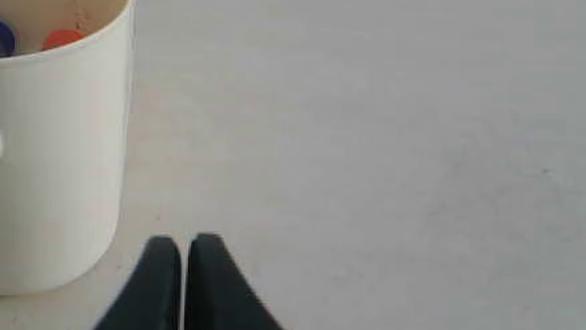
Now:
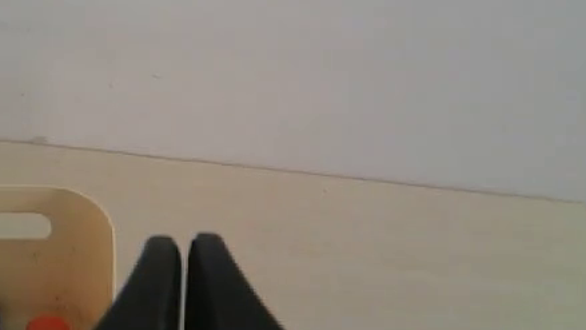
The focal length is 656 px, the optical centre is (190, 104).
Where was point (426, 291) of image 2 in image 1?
[482, 51]
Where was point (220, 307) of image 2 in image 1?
on the gripper
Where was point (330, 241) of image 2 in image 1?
[373, 14]
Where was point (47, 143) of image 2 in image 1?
out of view
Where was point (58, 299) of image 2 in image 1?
[72, 28]
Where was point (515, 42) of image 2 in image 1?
out of view
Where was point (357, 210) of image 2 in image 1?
out of view
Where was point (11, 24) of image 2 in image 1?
out of view
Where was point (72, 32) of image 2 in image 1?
out of view
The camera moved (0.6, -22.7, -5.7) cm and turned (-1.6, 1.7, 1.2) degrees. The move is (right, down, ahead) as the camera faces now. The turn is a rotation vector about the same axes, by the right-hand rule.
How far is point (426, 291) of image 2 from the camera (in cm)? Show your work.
In image 1: (482, 51)
Lens distortion: small
Corrected for the turn = (482, 51) rotated by (1.6, -1.7, -1.2) degrees = (458, 27)
Disparity in y = 27 - 291 = -264 px
Pixels from centre = 27 - 104 = -77 px
Depth = (focal length · move down - pixels from centre · move ahead) / disparity = (656 · (-22.7) - (-77) · (-5.7)) / (-264) = (-14891.2 - 438.9) / (-264) = -15330.1 / (-264) = 58.1 cm
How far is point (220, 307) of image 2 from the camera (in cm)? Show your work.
In image 1: it moves with the camera, so can't triangulate
Estimated depth ≈ 8.9 cm
